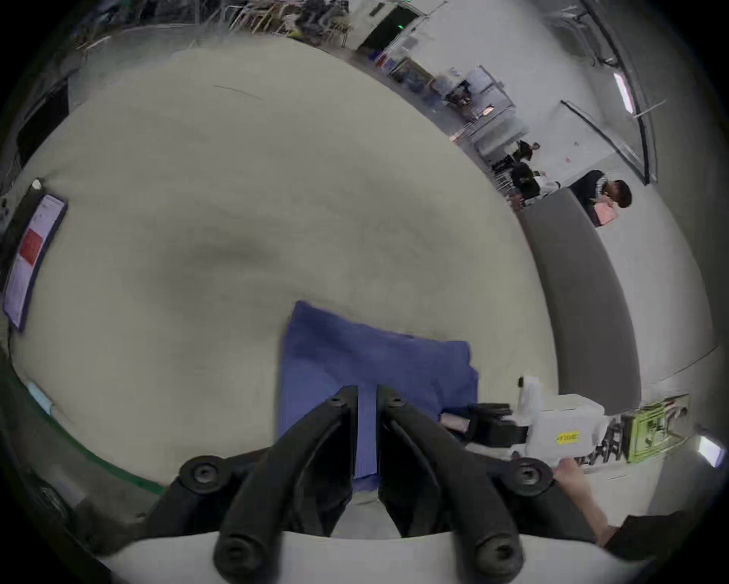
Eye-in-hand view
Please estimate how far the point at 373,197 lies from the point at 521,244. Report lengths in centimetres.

The distance from the point at 373,197 to the point at 521,244 is 116.9 cm.

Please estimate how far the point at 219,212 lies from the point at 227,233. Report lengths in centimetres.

The distance from the point at 219,212 to the point at 227,233 is 2.9 cm.

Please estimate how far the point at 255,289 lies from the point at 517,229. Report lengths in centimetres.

The distance from the point at 255,289 to the point at 517,229 is 151.6 cm.

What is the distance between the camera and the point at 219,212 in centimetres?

In this image, the depth of the point at 219,212 is roughly 19.4 cm.

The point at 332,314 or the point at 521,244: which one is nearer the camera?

Of the point at 332,314 and the point at 521,244, the shallower in depth is the point at 332,314.

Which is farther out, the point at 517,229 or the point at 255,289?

From the camera's viewpoint, the farther of the point at 517,229 and the point at 255,289 is the point at 517,229.

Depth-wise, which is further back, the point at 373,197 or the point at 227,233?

When the point at 373,197 and the point at 227,233 are compared by camera distance, the farther is the point at 373,197.

